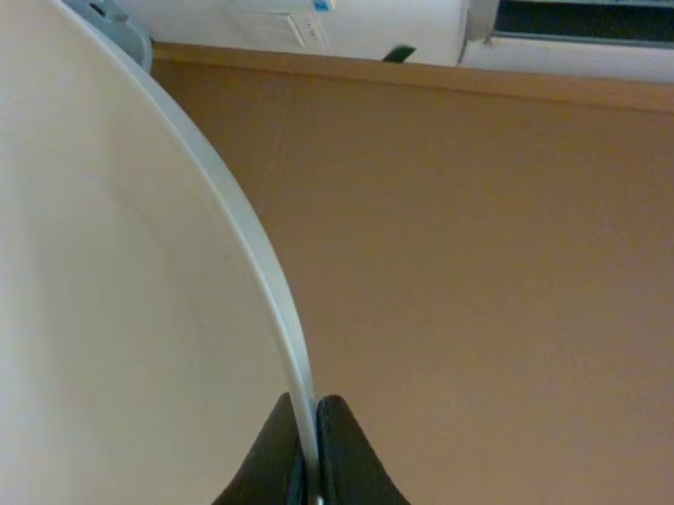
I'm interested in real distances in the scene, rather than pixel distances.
Query: how far away is the spot at pixel 624,312 from the spot at pixel 516,58
Answer in a sentence.
Result: The spot at pixel 516,58 and the spot at pixel 624,312 sit about 27 cm from each other.
Query: Can you measure the spot at pixel 282,32 to the spot at pixel 287,208? Answer in a sentence.
Result: Measured point to point, the spot at pixel 282,32 and the spot at pixel 287,208 are 19 cm apart.
Query: Is the spot at pixel 282,32 nearer than 70 cm to the camera or not? Reply YES or NO.
Result: YES
